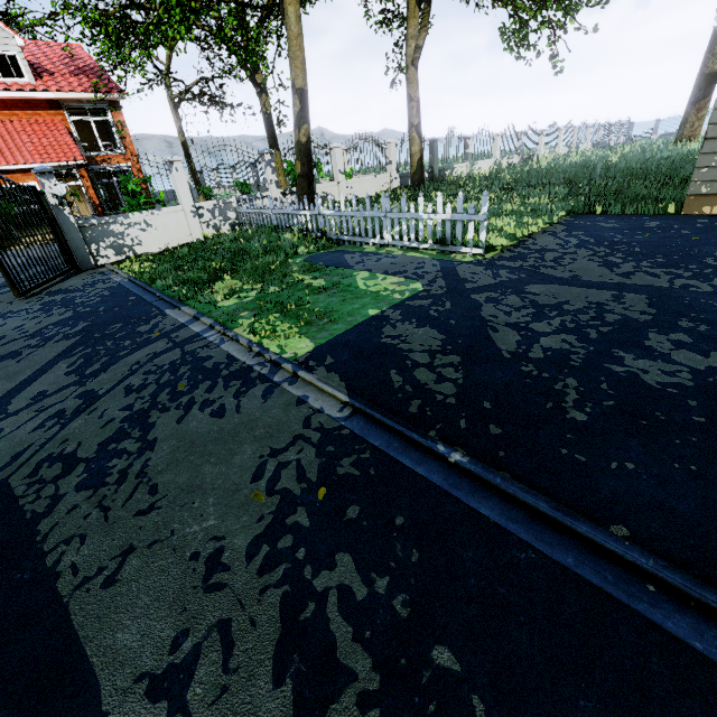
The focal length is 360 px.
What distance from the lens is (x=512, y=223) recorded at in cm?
778

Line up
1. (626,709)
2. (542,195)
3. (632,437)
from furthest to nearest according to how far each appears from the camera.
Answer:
1. (542,195)
2. (632,437)
3. (626,709)

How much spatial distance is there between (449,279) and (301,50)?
10782 millimetres

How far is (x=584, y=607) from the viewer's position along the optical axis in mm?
1694

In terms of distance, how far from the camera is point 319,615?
1.76 meters

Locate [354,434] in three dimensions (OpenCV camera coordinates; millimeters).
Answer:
(-32, 622, 2947)

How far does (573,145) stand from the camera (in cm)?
2992

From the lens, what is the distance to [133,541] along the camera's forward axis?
2234 mm

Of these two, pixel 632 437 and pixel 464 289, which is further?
pixel 464 289

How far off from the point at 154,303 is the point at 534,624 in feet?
23.9

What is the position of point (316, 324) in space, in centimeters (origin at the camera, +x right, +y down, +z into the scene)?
(-57, -47, 490)

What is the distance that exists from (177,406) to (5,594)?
5.75 feet

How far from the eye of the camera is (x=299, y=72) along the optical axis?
38.1ft

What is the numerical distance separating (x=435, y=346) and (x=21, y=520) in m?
3.69

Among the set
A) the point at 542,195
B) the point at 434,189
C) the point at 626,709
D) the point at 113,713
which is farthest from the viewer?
the point at 434,189

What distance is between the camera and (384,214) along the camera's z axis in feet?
25.9

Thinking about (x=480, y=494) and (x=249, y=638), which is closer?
(x=249, y=638)

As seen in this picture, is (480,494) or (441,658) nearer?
(441,658)

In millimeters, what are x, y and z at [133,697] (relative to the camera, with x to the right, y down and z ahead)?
(-973, 1468, 1553)

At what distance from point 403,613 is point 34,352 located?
6084 millimetres

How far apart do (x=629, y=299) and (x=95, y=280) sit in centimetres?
1085

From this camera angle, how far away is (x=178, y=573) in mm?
2025

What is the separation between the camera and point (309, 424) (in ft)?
10.2
